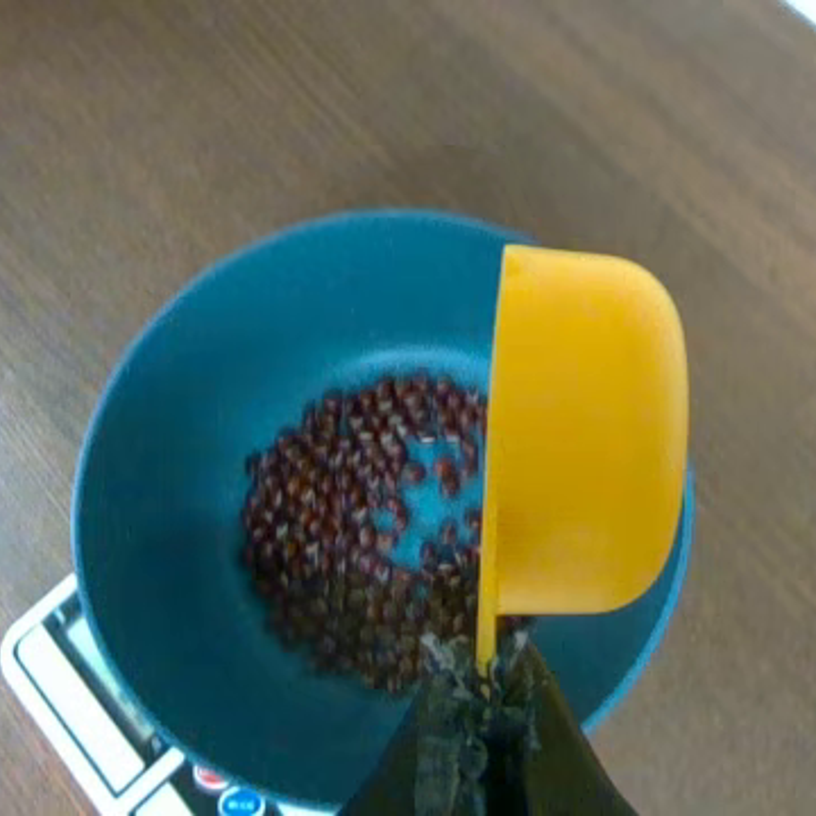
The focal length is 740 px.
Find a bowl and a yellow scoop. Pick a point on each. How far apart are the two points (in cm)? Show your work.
Bowl: at (352, 298), depth ≈ 25.3 cm
Yellow scoop: at (588, 359), depth ≈ 10.6 cm
Gap in the image plane ≈ 7.0 cm
Depth gap = 25.3 - 10.6 = 14.7 cm
Total distance = sqrt(gap in the image plane^2 + depth gap^2) = sqrt(7.0^2 + 14.7^2) = 16.3 cm
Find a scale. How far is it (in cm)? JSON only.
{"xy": [139, 780], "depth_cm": 25.1}
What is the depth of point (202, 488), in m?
0.248
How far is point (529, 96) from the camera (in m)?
0.375
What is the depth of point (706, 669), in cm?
28.6
